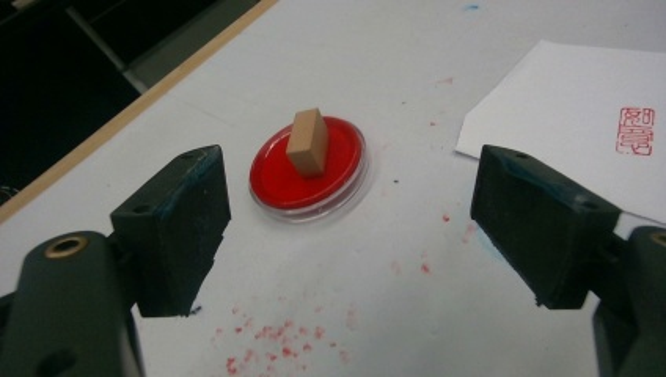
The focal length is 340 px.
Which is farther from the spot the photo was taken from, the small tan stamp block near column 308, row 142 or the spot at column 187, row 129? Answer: the spot at column 187, row 129
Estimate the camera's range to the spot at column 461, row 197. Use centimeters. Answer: about 18.0 cm
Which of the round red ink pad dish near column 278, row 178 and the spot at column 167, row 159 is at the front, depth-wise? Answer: the round red ink pad dish near column 278, row 178
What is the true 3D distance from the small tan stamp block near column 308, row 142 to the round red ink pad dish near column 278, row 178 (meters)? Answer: about 0.040 m
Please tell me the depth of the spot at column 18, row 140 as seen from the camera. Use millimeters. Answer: about 1347 mm
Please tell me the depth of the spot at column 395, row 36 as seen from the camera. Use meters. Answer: about 0.297 m
